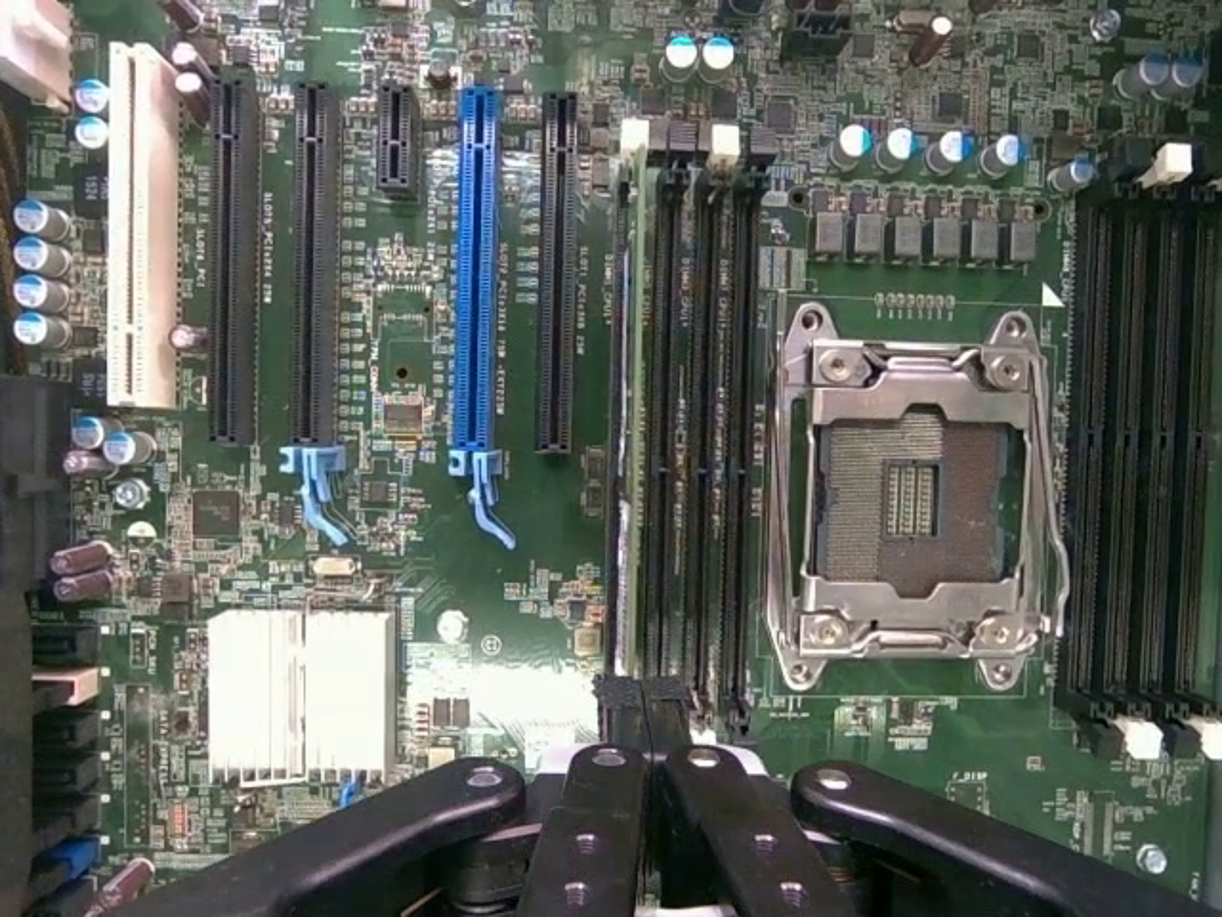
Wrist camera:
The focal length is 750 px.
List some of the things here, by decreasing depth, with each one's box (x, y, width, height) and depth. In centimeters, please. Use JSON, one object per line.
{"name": "cylindrical capacitor", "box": [1113, 52, 57, 47], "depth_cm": 19.7}
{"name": "cylindrical capacitor", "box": [978, 134, 44, 46], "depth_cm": 19.5}
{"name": "black PCIe slot", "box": [537, 94, 40, 361], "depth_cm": 19.5}
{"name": "cylindrical capacitor", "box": [924, 130, 42, 46], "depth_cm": 19.3}
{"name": "cylindrical capacitor", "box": [874, 128, 41, 46], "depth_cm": 19.3}
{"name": "cylindrical capacitor", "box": [829, 124, 42, 48], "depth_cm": 19.2}
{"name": "cylindrical capacitor", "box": [909, 15, 44, 52], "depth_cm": 19.2}
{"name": "cylindrical capacitor", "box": [53, 569, 62, 33], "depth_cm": 18.9}
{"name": "cylindrical capacitor", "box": [699, 34, 36, 50], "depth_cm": 18.9}
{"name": "black PCIe slot", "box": [290, 84, 50, 359], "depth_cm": 18.9}
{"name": "cylindrical capacitor", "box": [661, 34, 38, 48], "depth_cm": 18.9}
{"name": "blue PCIe slot", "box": [449, 86, 67, 462], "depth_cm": 18.8}
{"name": "cylindrical capacitor", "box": [50, 539, 65, 38], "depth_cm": 18.8}
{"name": "black PCIe slot", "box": [208, 78, 54, 367], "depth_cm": 18.6}
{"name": "cylindrical capacitor", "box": [101, 432, 56, 34], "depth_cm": 18.5}
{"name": "cylindrical capacitor", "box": [13, 275, 58, 38], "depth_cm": 18.3}
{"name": "cylindrical capacitor", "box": [13, 311, 60, 39], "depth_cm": 18.3}
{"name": "cylindrical capacitor", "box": [13, 237, 60, 42], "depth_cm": 18.3}
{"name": "cylindrical capacitor", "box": [13, 199, 60, 44], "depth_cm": 18.3}
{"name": "white PCI slot", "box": [107, 42, 72, 367], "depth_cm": 17.7}

